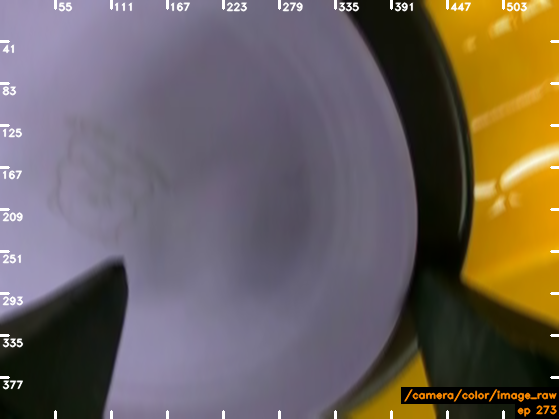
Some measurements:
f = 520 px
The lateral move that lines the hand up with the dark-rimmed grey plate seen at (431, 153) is 0.040 meters to the right.
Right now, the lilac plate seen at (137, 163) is 0.051 meters from the gripper tips.
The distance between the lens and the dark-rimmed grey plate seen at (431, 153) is 0.126 meters.
